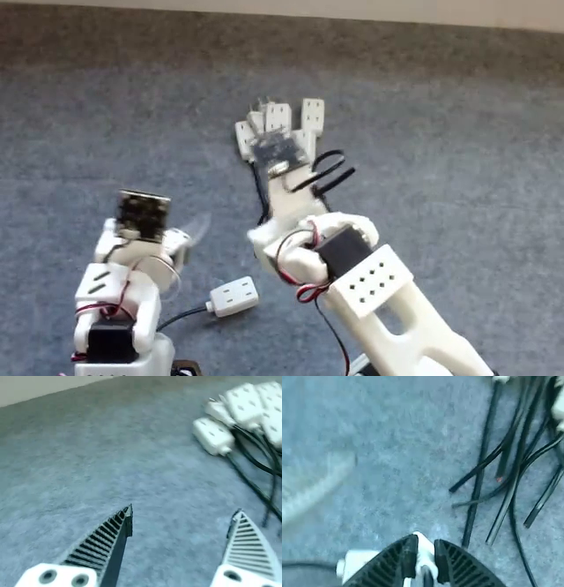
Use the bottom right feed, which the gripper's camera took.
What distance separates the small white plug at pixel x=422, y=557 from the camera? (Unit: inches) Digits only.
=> 4.8
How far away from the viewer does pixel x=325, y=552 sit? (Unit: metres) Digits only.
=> 0.226
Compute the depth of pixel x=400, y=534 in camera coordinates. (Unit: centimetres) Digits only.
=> 21.7
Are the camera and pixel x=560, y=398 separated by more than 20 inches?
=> No.
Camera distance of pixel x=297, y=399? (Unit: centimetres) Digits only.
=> 24.5
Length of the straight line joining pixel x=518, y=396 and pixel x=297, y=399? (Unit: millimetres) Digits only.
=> 185
